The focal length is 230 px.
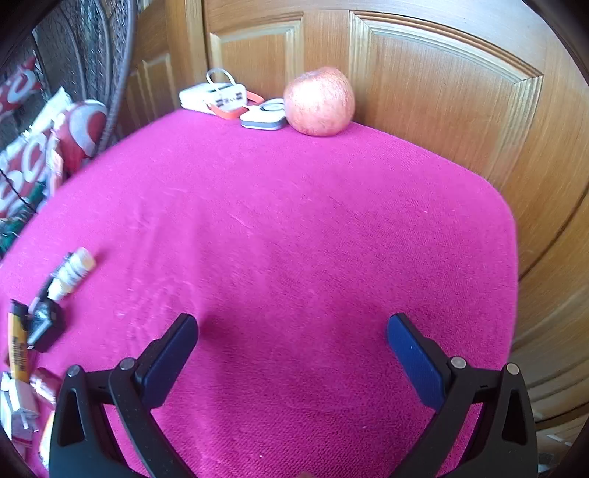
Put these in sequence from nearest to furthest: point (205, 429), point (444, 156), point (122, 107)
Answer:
point (205, 429), point (444, 156), point (122, 107)

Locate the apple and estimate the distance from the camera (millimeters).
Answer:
(319, 101), 197 millimeters

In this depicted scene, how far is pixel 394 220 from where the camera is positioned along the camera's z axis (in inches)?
6.29

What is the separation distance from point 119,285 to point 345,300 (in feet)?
0.516

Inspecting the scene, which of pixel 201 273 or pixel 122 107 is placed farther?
pixel 122 107

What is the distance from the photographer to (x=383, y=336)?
111 mm

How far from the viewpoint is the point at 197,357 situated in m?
0.105

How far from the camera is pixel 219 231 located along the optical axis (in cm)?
15.7

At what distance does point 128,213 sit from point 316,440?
0.234 m

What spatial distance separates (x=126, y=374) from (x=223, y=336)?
0.205 ft

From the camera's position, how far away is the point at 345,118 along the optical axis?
0.715 ft

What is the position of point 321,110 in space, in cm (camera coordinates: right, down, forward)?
(3.0, -14.4, 20.4)

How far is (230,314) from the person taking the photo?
120 mm

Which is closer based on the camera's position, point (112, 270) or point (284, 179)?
point (112, 270)

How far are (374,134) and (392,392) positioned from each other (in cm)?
26.9

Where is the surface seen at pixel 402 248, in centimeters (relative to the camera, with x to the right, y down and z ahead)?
(7.7, 0.0, 14.4)

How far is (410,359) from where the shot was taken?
80mm

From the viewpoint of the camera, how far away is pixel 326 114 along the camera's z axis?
208 millimetres
